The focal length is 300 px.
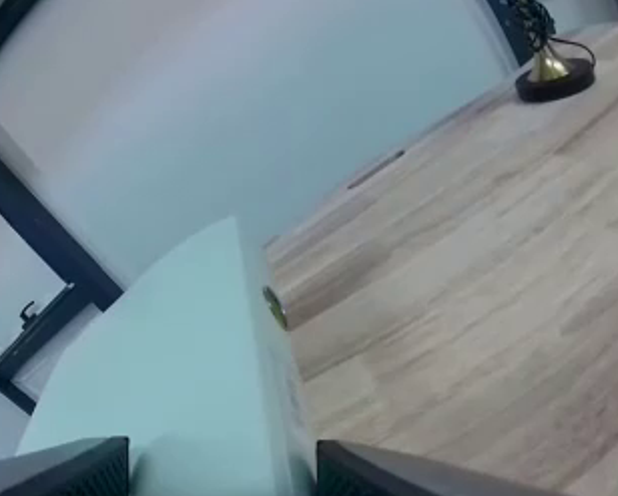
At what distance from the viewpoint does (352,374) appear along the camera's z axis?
8.74 inches

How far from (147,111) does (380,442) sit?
3.033 feet

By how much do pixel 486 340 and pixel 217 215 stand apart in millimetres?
833

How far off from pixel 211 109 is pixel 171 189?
26.3 centimetres

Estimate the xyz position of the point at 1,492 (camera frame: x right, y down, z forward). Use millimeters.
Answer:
(-53, 44, 25)

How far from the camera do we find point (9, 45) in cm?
57.8

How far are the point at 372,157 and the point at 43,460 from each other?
3.159 ft

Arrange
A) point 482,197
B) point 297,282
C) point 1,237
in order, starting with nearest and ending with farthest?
point 482,197, point 297,282, point 1,237

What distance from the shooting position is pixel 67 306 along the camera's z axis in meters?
0.849

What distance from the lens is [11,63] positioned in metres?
0.599

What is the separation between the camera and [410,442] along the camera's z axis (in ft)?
0.520

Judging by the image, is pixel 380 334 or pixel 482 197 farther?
pixel 482 197

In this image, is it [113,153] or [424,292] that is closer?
[424,292]

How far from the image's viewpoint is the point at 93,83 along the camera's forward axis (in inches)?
27.42

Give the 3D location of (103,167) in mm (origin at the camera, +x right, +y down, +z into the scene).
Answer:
(-606, -269, 784)

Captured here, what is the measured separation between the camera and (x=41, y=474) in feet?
0.120

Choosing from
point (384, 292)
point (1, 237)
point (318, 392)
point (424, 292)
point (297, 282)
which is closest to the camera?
point (318, 392)

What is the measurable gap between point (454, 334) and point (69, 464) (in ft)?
0.734

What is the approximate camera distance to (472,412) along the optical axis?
6.13 inches

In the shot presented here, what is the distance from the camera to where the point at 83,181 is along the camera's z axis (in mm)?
785

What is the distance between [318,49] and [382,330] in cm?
81.6

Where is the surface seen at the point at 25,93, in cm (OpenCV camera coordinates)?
(-82.5, -53.1, 64.5)

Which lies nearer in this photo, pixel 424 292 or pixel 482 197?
pixel 424 292
